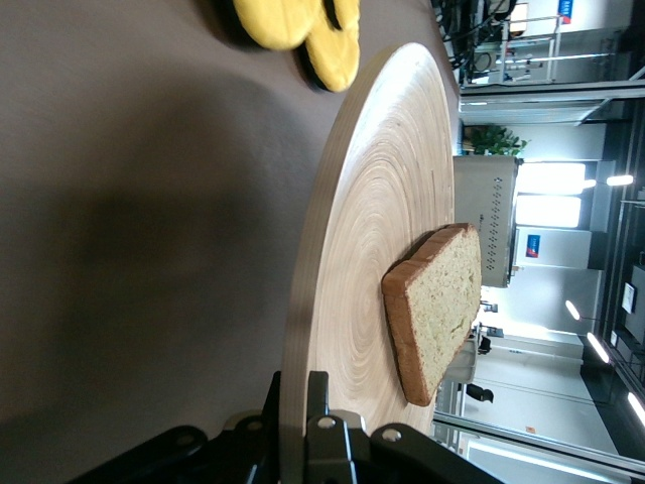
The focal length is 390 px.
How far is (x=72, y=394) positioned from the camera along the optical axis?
147mm

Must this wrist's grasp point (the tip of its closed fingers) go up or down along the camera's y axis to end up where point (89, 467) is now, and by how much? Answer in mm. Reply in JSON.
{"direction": "down", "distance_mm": 27}

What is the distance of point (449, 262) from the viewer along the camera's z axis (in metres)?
0.318

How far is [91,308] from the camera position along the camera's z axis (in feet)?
0.496

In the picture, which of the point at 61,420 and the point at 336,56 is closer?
the point at 61,420

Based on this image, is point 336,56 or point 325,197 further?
point 336,56

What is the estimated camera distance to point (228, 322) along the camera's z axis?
0.229 m

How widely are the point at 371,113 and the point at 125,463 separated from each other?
16.7 centimetres

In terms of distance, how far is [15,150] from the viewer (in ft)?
0.403

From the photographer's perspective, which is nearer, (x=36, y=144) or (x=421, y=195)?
(x=36, y=144)

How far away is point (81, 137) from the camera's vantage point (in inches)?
5.59

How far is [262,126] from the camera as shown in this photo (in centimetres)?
24.8

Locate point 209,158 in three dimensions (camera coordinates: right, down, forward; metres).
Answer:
(-0.061, -0.046, 0.204)

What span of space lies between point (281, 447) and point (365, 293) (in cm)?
13.8

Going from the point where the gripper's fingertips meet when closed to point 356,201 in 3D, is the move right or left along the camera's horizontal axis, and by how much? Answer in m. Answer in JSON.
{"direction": "right", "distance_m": 0.026}

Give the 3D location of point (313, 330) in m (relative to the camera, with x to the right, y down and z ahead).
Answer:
(-0.004, 0.025, 0.118)

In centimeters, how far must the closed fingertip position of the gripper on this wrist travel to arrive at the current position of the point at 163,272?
8.4

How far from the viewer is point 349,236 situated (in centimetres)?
20.3

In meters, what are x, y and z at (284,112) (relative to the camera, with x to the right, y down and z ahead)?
(-0.029, -0.094, 0.272)

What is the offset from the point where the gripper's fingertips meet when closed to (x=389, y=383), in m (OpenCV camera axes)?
(0.058, 0.040, 0.127)

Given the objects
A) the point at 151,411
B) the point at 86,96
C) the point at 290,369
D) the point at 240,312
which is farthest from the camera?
the point at 240,312

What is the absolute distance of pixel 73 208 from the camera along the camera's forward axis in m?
0.141

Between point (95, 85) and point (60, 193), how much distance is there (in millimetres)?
43

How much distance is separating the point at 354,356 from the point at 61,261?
0.157m

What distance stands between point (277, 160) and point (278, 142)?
12 millimetres

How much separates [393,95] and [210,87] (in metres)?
0.096

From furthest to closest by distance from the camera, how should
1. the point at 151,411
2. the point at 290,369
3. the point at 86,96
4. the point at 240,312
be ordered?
the point at 240,312 > the point at 151,411 > the point at 86,96 > the point at 290,369
